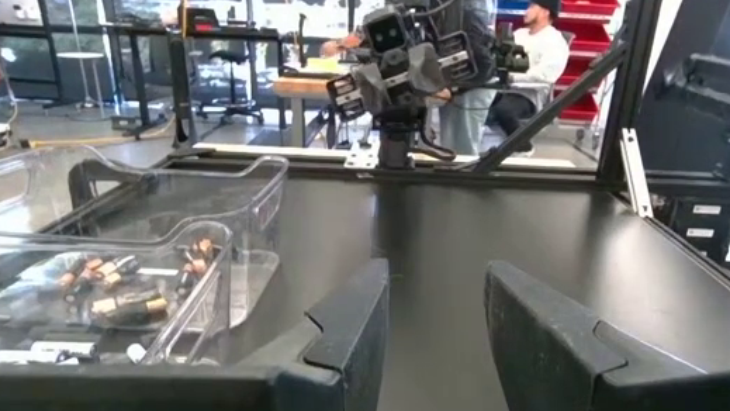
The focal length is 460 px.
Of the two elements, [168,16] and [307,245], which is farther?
[168,16]

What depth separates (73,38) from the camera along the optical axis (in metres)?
3.146

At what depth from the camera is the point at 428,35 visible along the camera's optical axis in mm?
530

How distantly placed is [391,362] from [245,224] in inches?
6.20

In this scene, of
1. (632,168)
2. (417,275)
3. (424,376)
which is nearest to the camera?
(424,376)

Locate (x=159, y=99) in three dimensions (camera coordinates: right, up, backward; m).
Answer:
(-1.460, 0.760, -3.349)

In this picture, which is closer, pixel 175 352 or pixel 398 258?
pixel 175 352

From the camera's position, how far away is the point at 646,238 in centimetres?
49.2

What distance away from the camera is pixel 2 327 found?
354 mm

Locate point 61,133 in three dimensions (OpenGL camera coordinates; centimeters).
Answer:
(-194.0, 46.5, -303.5)

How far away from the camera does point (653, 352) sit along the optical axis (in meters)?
0.061

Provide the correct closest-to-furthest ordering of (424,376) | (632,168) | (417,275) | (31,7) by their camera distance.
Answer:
(424,376), (417,275), (632,168), (31,7)

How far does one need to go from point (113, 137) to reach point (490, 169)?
2989 mm

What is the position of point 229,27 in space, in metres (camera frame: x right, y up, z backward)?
(-0.821, 1.090, -2.839)

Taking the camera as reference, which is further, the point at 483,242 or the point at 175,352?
the point at 483,242

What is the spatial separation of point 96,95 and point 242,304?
354.3cm

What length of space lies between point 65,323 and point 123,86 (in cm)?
339.1

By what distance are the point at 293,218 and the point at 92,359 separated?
0.251 m

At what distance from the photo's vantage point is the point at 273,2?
2983 millimetres

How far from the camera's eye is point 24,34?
3.054 meters

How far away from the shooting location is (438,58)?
523mm

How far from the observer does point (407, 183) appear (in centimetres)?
63.7

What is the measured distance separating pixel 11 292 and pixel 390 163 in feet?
1.521
